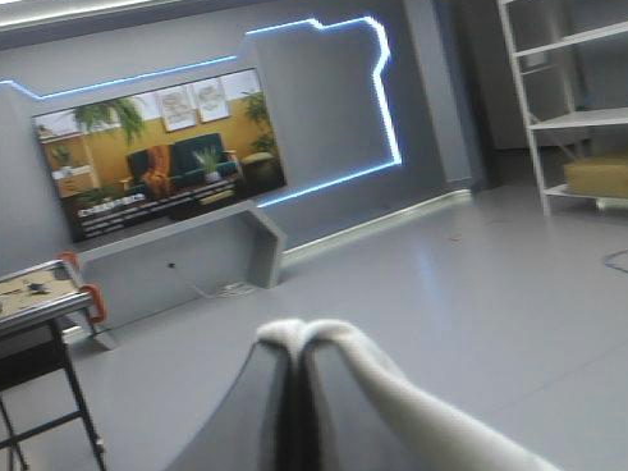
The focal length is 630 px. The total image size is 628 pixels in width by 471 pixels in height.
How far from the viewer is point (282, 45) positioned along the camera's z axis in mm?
5533

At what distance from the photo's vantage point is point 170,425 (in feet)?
10.288

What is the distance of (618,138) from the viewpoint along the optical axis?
506.3 centimetres

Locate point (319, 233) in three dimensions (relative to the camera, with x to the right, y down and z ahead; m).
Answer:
(0.046, -0.018, 5.791)

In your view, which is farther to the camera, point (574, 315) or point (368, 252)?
point (368, 252)

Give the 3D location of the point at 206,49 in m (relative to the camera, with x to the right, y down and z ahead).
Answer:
(-0.908, -1.576, 5.282)

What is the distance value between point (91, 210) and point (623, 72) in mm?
4188

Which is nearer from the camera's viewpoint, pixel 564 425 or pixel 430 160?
pixel 564 425

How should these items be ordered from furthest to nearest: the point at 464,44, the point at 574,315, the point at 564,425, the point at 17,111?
the point at 464,44, the point at 17,111, the point at 574,315, the point at 564,425

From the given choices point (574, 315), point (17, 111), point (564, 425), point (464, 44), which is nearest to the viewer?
point (564, 425)

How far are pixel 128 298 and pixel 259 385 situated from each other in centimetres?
520.5

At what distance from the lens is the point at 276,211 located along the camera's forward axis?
18.376 feet

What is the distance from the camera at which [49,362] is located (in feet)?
7.786

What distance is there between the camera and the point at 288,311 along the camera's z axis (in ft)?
14.363

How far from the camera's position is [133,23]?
4995mm

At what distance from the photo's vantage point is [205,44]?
5272 millimetres

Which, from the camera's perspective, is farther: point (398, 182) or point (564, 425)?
point (398, 182)

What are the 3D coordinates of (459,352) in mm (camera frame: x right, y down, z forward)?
(706, 568, 3125)

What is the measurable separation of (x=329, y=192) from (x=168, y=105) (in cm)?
164.9

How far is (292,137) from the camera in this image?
5.621 m

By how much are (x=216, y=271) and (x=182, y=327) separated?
78.4cm

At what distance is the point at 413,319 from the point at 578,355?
3.391 ft

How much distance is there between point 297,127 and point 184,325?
2062 mm
